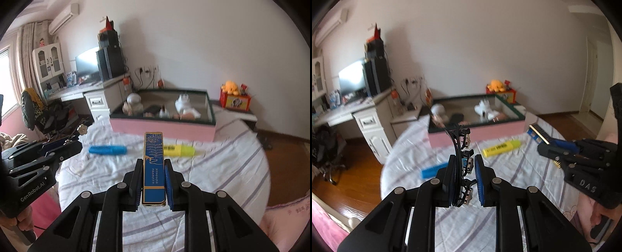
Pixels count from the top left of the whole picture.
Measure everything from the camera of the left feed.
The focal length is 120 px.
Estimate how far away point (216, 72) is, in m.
1.058
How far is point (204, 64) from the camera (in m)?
1.052
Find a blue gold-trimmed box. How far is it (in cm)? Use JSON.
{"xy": [154, 167], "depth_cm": 10.3}
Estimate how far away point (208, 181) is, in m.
0.186
